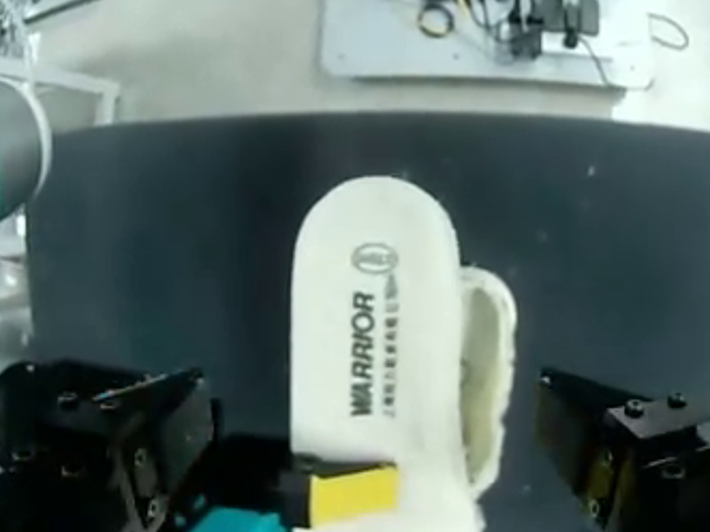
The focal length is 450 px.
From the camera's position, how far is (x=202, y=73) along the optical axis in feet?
4.035

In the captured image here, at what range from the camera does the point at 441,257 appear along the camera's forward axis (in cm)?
17.1

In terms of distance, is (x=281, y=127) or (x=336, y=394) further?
(x=281, y=127)

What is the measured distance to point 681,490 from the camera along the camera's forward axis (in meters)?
0.050

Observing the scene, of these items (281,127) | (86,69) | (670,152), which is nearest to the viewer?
(670,152)

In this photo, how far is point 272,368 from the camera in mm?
419

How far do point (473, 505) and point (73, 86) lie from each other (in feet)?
5.001

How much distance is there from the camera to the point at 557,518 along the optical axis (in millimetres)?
361

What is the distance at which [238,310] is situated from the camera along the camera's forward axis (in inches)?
16.53

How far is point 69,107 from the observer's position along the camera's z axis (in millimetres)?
1387

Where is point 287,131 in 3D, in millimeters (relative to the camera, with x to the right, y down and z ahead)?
(-59, -116, 378)

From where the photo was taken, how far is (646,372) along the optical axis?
0.318 meters

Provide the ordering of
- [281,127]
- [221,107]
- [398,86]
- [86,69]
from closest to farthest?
[281,127]
[398,86]
[221,107]
[86,69]

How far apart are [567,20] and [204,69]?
1024mm

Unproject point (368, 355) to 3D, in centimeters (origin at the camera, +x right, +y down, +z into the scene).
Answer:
(0.5, 3.5, 17.6)

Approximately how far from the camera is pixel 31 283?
0.529 m

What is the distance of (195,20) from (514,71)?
983mm

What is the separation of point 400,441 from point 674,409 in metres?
0.123

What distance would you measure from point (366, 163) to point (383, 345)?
218 mm

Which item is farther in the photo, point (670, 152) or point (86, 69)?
point (86, 69)

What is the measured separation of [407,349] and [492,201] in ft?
0.658

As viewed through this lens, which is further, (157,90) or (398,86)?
(157,90)

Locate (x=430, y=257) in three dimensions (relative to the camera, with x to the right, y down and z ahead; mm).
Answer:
(29, -3, 171)
